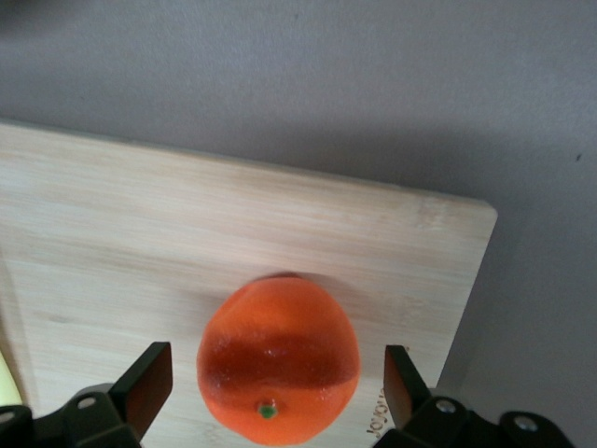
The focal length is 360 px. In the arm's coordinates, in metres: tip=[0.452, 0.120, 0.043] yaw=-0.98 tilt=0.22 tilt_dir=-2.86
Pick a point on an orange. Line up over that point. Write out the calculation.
Orange: pixel (278, 359)
Where the gripper would land: (278, 364)
Offset right in the image ≈ 0.002 m
Offset up in the image ≈ 0.014 m
Image right, in the arm's axes = (cos(yaw), sin(yaw)) = (cos(-0.98), sin(-0.98)) = (0.557, -0.830)
Image up, in the arm's axes = (-sin(yaw), cos(yaw)) = (0.830, 0.557)
Move = offset right × image right + offset up × image up = 0.002 × (0.557, -0.830) + 0.014 × (0.830, 0.557) = (0.013, 0.006) m
Target = tip + move = (0.452, 0.120) + (0.013, 0.006) = (0.465, 0.126) m
Length of the move = √(0.013² + 0.006²) = 0.014 m
Lined up before the move (within 0.02 m)? 0.014 < 0.02, so yes
